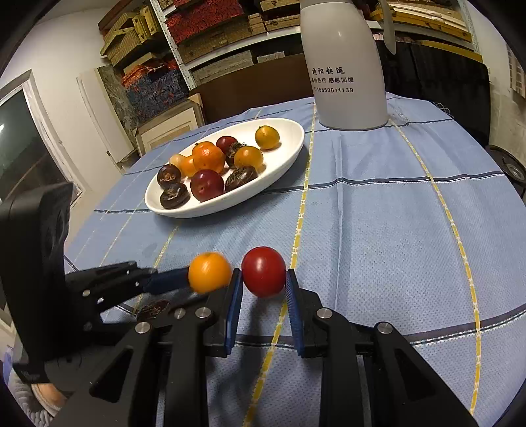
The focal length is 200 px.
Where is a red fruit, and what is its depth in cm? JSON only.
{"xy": [263, 270], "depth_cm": 11.4}
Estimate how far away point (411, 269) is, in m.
0.12
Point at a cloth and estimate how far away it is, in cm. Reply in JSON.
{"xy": [378, 251], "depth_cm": 14.2}
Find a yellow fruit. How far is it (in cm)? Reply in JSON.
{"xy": [267, 137], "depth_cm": 28.0}
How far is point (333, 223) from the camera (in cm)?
17.6
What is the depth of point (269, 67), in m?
0.85
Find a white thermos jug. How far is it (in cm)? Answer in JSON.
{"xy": [342, 58], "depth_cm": 21.1}
